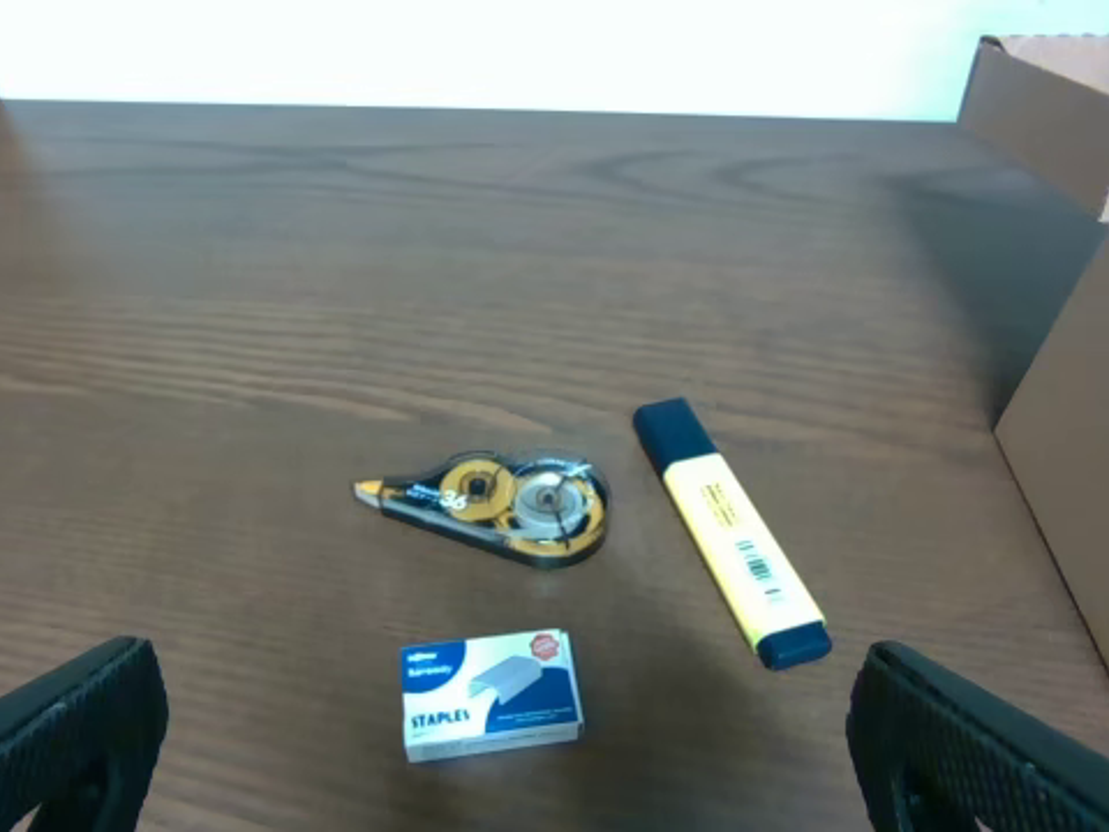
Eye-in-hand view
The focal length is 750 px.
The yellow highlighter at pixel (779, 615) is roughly 0.024 m across.
